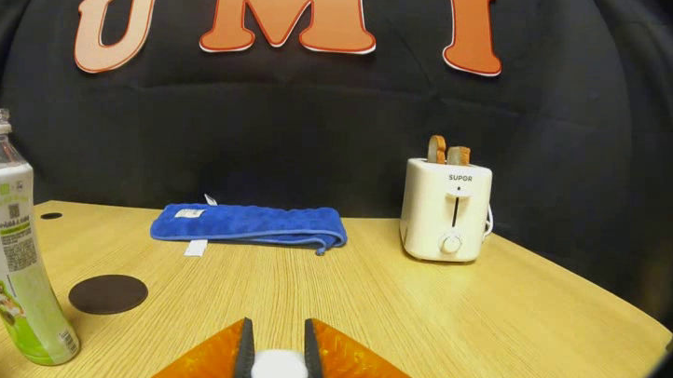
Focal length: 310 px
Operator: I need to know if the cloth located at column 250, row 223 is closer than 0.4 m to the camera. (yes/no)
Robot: No
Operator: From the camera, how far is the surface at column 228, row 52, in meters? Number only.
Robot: 0.526
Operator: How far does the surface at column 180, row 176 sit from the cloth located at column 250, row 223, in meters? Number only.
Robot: 0.241
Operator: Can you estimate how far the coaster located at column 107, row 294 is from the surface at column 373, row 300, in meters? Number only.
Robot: 0.312
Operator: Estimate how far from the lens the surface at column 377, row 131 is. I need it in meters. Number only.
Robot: 0.620
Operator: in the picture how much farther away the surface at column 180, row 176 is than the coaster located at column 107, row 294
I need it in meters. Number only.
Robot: 0.350
